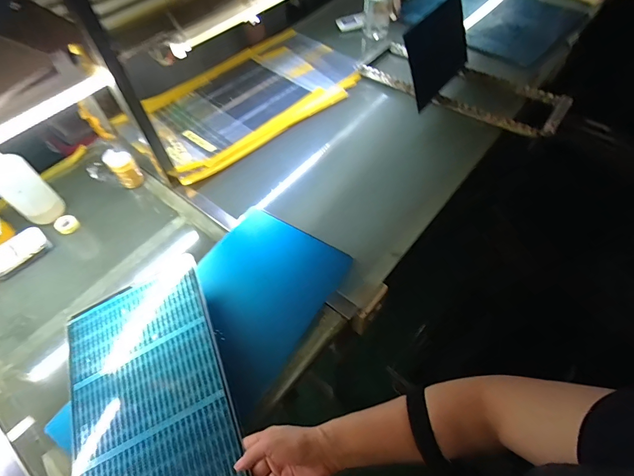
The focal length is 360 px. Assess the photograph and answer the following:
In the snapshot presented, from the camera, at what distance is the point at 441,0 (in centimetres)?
121.2

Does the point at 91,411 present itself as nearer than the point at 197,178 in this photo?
Yes

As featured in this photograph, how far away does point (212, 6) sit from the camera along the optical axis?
669 millimetres

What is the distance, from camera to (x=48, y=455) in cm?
52.7

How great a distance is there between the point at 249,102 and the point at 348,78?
0.307 m

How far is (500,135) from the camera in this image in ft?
3.022

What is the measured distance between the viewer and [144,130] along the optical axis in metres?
0.692

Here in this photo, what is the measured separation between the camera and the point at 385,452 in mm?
390

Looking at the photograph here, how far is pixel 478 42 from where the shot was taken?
1445mm

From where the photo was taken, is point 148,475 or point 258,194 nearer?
point 148,475

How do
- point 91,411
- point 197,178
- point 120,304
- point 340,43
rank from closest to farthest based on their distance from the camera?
1. point 91,411
2. point 120,304
3. point 197,178
4. point 340,43

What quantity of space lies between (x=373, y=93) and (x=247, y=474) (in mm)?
987

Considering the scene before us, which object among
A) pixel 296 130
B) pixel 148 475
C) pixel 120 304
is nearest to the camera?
pixel 148 475

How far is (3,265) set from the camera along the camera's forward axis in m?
0.690

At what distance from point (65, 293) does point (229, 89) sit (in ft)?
2.257

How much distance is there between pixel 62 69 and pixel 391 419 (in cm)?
93.1

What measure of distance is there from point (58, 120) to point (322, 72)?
1.023 meters

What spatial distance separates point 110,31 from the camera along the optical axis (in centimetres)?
56.3

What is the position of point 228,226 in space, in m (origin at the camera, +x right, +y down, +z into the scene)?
(-0.188, -0.025, 0.760)

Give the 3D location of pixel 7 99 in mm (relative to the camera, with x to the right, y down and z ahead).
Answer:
(-438, -195, 509)

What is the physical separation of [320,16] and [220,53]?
88.4 centimetres

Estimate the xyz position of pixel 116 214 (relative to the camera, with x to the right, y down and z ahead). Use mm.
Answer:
(-497, -57, 883)

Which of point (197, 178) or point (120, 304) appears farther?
point (197, 178)
